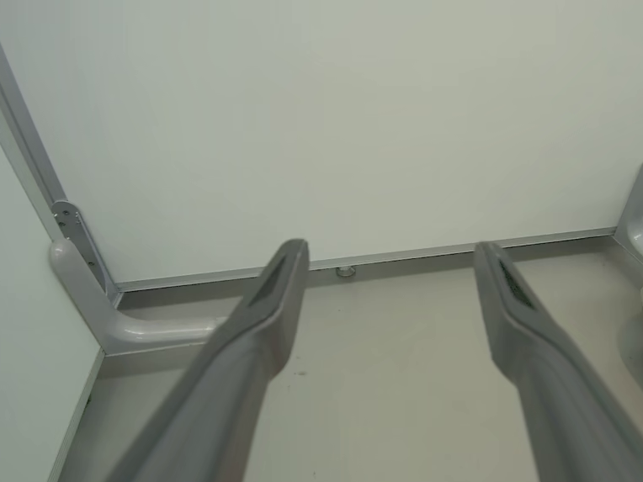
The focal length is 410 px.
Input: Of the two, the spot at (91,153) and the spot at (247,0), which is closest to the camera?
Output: the spot at (247,0)
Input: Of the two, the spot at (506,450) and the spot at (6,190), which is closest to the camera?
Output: the spot at (6,190)
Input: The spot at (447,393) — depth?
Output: 23.2 inches
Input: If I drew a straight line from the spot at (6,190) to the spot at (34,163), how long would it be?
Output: 5.8 inches
